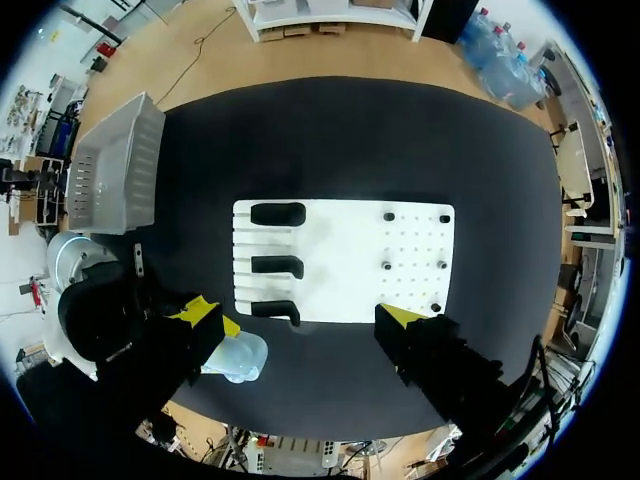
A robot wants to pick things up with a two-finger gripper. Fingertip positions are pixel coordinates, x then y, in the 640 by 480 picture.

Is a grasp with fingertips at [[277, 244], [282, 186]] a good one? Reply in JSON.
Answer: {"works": true}

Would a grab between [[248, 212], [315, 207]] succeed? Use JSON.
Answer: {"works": true}

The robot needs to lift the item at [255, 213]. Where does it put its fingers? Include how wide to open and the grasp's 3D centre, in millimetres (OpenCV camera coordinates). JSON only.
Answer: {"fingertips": [[281, 196], [281, 234]], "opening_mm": 47, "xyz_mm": [-31, -22, 252]}

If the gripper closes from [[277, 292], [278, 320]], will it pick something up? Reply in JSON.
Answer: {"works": true}

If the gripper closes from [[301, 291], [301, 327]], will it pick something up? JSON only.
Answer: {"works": true}

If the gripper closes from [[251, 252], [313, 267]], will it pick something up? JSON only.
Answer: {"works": true}

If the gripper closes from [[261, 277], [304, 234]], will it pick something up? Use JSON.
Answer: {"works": false, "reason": "slips"}

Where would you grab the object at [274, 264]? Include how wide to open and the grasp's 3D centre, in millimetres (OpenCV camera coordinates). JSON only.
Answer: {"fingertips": [[280, 279], [281, 246]], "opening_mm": 41, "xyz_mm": [-32, 36, 255]}

